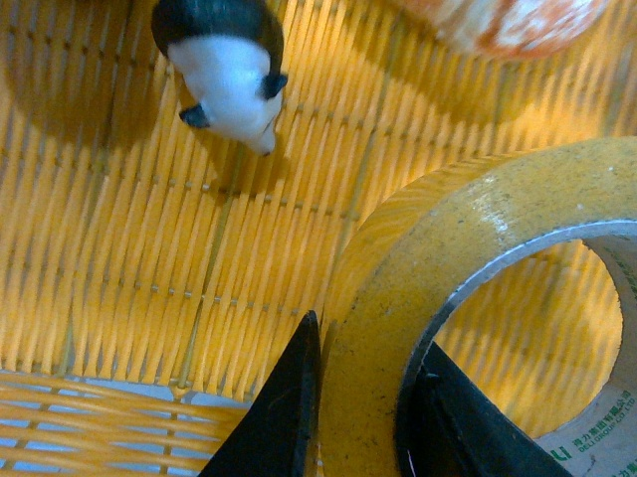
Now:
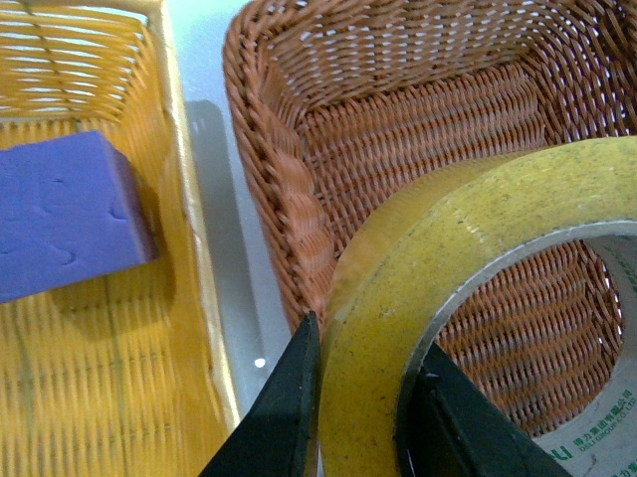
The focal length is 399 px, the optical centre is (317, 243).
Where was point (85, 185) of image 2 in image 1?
out of view
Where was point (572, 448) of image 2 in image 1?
moved
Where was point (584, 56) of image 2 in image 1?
out of view
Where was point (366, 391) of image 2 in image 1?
moved
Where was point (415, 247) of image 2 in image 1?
moved
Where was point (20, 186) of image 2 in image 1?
out of view
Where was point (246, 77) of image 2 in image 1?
out of view
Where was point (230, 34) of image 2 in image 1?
out of view
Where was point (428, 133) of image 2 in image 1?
out of view
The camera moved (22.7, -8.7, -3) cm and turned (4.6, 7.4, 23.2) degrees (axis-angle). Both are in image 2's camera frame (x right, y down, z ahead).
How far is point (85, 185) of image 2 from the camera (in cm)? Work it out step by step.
Match in image 1: out of view, so can't triangulate
Estimated depth: about 15.9 cm
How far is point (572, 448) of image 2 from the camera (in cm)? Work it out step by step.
Match in image 1: it moved, so can't triangulate
Estimated depth: about 11.7 cm
